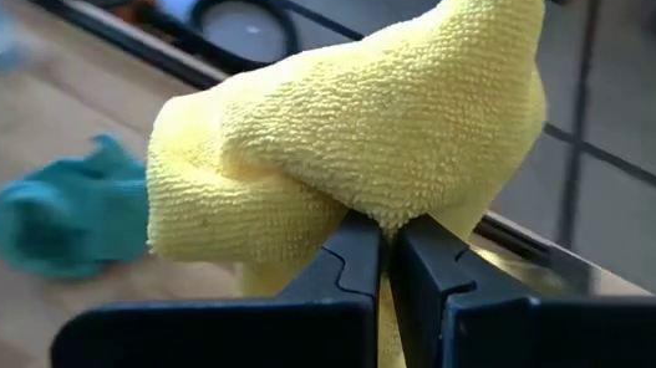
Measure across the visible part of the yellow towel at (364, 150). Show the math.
Actual span: about 10.9 cm
Endpoints: (149, 238), (539, 79)
Span in the image = sqrt((539 - 149)^2 + (238 - 79)^2) = 421 px
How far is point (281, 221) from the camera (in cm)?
10.3
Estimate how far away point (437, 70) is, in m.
0.088
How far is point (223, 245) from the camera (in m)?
0.105
